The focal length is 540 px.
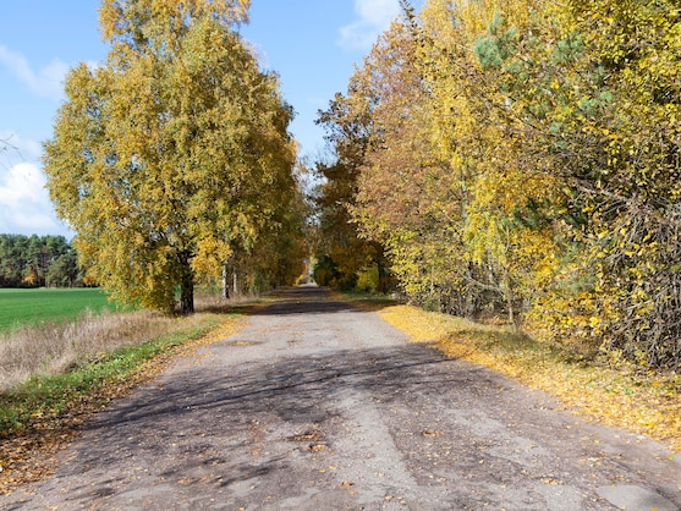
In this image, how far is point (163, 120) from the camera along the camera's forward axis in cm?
2417

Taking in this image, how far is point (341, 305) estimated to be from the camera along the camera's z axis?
3303 centimetres

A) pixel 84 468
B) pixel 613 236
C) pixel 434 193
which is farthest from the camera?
pixel 434 193

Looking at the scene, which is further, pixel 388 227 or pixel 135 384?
pixel 388 227

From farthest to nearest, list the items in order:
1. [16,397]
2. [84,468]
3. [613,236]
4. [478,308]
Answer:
[478,308] → [16,397] → [613,236] → [84,468]

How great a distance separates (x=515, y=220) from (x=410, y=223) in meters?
10.5

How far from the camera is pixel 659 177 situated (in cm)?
790

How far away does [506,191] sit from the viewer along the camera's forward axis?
9.63 meters

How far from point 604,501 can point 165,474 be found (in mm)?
4217

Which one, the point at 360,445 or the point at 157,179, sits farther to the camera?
the point at 157,179

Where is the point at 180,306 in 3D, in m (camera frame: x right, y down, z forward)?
(-7.88, 2.50, 26.72)

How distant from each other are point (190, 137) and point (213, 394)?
55.6ft

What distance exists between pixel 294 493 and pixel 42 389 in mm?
6807

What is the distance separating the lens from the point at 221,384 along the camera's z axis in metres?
10.1

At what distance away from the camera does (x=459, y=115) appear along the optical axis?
38.7 ft

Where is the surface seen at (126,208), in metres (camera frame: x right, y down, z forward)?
(-8.92, -1.96, 22.60)

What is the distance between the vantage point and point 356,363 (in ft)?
38.5

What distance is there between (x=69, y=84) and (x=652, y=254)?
23958 millimetres

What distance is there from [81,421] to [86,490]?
3.00 meters

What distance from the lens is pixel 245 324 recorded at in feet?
71.6

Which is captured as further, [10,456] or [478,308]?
[478,308]

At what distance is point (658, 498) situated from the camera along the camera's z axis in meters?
4.75

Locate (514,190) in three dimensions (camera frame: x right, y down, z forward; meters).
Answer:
(3.03, -1.14, 9.52)
